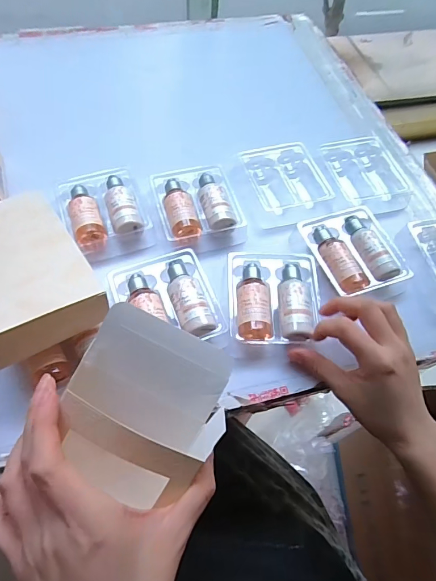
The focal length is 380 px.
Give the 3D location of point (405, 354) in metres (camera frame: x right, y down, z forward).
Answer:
(0.144, 0.050, 0.290)

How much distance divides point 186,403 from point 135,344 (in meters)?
0.051

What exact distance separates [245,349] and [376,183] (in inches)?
10.53

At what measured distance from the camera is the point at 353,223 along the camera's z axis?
396 mm

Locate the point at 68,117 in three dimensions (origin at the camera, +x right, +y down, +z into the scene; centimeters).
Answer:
(-22.5, -25.9, 56.4)

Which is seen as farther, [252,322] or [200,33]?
[200,33]

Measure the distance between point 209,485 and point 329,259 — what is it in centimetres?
23.5

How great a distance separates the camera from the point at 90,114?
22.78 inches

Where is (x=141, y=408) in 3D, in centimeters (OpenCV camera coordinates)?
(-4.9, 7.6, 24.1)

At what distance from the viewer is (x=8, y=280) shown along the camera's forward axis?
288mm

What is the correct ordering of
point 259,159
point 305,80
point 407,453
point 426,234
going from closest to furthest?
point 407,453 → point 426,234 → point 259,159 → point 305,80

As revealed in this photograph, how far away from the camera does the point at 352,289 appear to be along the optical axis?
1.173ft

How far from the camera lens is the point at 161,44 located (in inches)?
24.55

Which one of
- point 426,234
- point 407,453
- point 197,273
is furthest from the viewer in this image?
point 426,234

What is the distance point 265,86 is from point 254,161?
0.223 m

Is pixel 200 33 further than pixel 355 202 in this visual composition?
Yes

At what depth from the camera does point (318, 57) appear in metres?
0.608

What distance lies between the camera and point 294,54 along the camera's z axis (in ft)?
1.982

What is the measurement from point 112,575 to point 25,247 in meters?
0.244

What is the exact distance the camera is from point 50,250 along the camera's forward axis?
1.024 feet

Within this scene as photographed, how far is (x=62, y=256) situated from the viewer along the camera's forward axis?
1.014ft

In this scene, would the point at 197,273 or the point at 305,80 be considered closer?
the point at 197,273

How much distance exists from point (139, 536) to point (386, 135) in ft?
1.777
